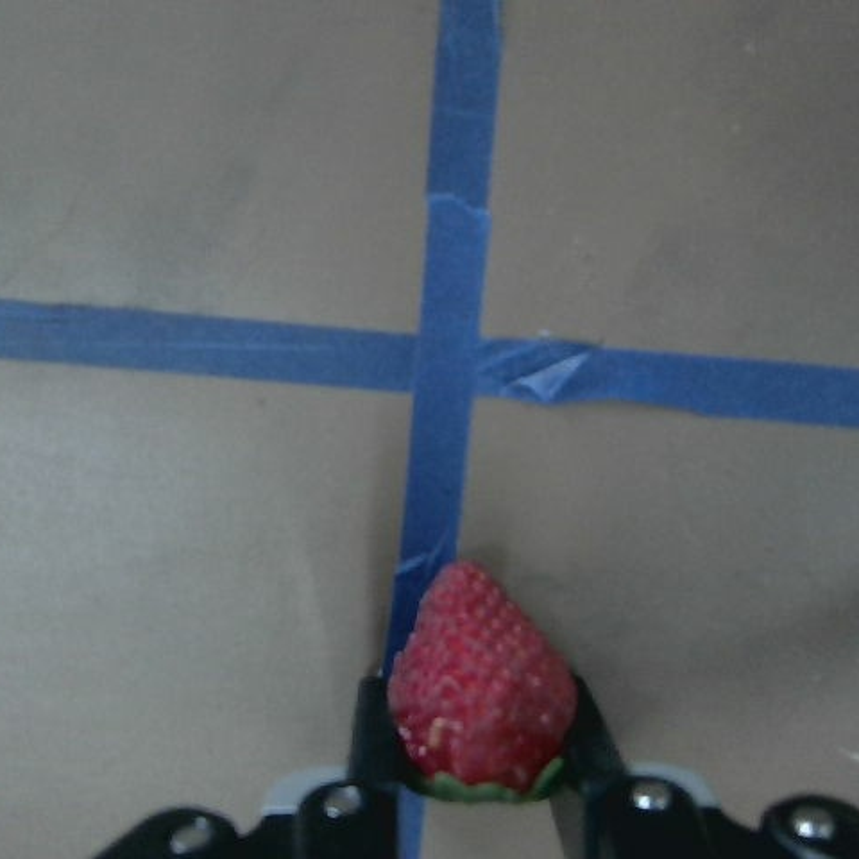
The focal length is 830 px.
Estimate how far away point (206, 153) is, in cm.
13.1
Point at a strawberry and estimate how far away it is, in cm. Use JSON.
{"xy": [480, 689], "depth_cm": 12.2}
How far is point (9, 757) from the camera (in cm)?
15.5
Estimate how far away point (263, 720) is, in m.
0.153
